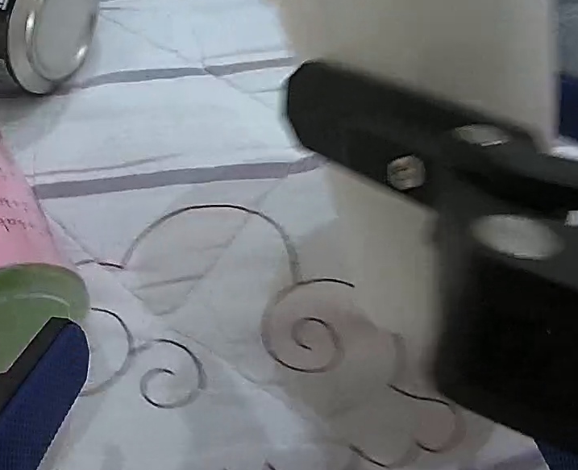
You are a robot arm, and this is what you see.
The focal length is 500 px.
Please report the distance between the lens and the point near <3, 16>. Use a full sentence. Looking through the camera, the point near <3, 16> is about 15.9cm away.
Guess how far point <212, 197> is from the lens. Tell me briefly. From the viewpoint of this photo, point <212, 197> is 18.3cm away.
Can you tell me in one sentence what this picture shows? It shows a close-up view from a robot or hand-held gripper over a pale cloth with swirls and stripes, with a few objects around the edges.
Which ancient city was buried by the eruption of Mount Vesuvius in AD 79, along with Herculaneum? Pompeii was buried by that eruption.
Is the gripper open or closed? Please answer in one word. Open
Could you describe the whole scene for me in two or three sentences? A pale fabric decorated with dark curling lines and greyish stripes fills most of the view. A can lies at the top left, with a pink and green object below it at the left edge. On the right, a blurry black part with metal screws sits in front of a large cream-coloured object.
